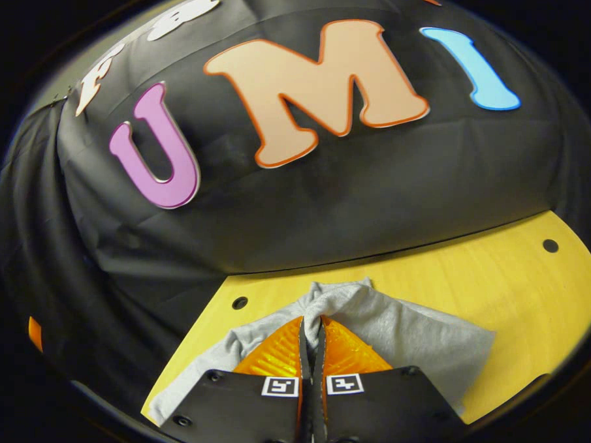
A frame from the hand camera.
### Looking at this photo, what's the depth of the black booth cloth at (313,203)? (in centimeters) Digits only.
44.1

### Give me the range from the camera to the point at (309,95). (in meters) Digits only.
0.321

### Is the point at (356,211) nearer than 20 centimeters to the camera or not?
nope

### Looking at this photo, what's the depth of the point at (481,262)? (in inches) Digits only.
12.4

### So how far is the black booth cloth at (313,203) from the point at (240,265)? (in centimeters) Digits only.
30.9

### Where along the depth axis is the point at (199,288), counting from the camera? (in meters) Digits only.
0.627

